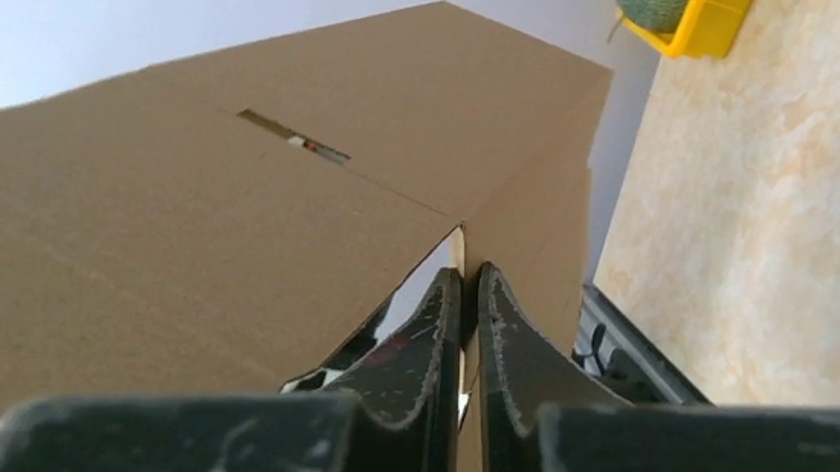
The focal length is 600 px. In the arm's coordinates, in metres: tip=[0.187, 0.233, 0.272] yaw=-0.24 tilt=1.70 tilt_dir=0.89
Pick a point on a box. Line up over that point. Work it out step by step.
Box: at (211, 214)
Going straight down, the gripper lands at: (473, 278)
Gap right in the picture ≈ 0.007 m, ignoring height (the point only appears left of the landing spot because of the viewpoint)
Gap up in the picture ≈ -0.018 m, ignoring height (the point only appears above the landing spot because of the viewpoint)
Picture right, in the arm's axes = (cos(yaw), sin(yaw)) = (cos(-0.24), sin(-0.24)) = (0.971, -0.238)
Picture up, in the arm's axes = (-sin(yaw), cos(yaw)) = (0.238, 0.971)
Move = gap right × picture right + gap up × picture up = 0.007 × (0.971, -0.238) + (-0.018) × (0.238, 0.971) = (0.003, -0.019) m
New position = tip + move = (0.187, 0.233) + (0.003, -0.019) = (0.190, 0.214) m
Distance to move = √(0.003² + (-0.019)²) = 0.019 m
Already lined up (within 0.02 m)? 0.019 < 0.02, so yes
